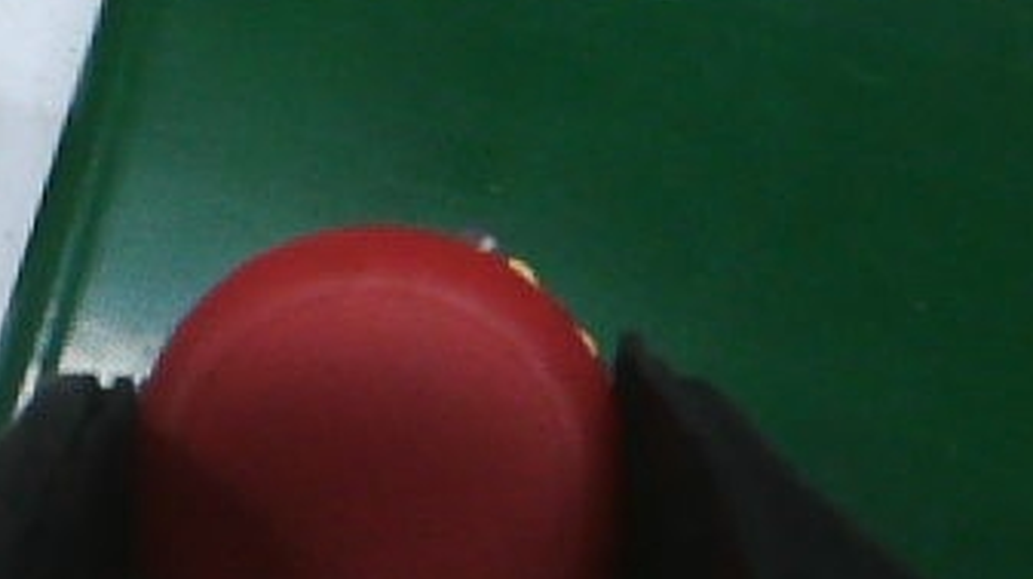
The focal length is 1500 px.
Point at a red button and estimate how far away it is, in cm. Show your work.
Position in the image: (378, 451)
Edge pixels: (139, 491), (617, 491)
Apparent size = 617 - 139 = 478 px
Actual size: about 3.7 cm
Depth = focal length * actual size / apparent size = 1500 * 3.7 / 478 = 11.6 cm
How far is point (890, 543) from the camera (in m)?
0.219
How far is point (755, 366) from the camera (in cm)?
22.3
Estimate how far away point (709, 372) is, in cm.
22.2
